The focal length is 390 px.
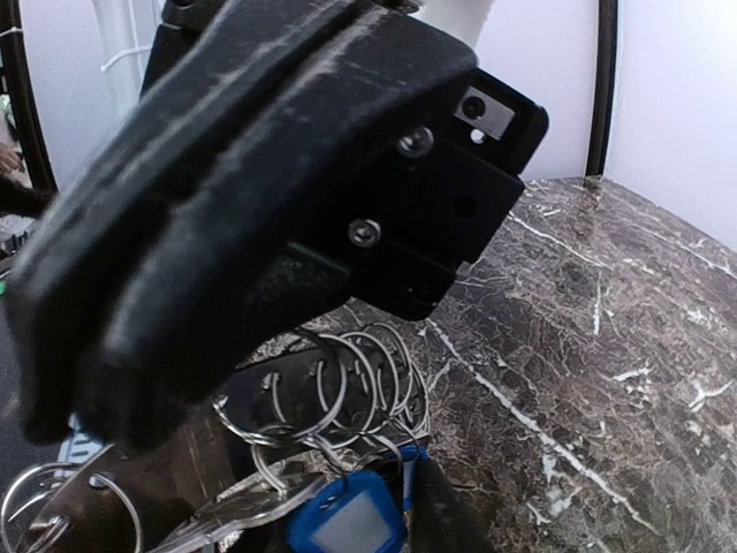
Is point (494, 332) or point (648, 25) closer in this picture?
point (494, 332)

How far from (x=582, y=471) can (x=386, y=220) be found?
0.219 meters

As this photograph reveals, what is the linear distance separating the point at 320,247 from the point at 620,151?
810 millimetres

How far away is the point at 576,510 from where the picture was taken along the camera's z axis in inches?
6.98

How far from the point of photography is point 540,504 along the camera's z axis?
0.186 meters

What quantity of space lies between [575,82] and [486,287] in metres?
0.550

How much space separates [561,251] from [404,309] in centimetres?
39.6

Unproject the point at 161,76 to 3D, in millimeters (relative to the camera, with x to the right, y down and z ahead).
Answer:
(-50, -51, 83)

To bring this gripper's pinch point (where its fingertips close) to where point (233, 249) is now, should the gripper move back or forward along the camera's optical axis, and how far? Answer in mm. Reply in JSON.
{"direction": "back", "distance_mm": 64}

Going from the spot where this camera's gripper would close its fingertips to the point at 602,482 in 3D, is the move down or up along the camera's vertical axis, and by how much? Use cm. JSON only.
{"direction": "down", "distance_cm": 7.4}

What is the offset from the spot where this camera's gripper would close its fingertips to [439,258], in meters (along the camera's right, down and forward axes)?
(0.020, -0.057, 0.004)

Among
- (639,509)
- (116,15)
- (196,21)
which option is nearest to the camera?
(196,21)

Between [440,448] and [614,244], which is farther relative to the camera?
[614,244]

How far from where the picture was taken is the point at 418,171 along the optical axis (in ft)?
0.285

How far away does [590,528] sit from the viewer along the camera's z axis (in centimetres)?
16.6

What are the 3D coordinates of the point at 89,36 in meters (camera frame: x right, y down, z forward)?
(-0.378, -0.340, 0.395)

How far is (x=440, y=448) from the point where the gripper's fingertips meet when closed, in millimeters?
156

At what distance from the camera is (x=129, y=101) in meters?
0.277

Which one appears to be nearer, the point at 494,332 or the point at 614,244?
the point at 494,332

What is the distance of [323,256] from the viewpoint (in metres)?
0.081

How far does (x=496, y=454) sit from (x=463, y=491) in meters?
0.035

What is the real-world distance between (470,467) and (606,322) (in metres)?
0.204

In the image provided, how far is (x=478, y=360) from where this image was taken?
0.961 feet

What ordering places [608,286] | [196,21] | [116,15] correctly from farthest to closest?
[608,286] → [116,15] → [196,21]

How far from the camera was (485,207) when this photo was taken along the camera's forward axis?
0.303 ft

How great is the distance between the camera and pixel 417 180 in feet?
0.289

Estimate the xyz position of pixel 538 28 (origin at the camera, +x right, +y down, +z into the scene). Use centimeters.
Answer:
(32.1, -44.2, 55.4)
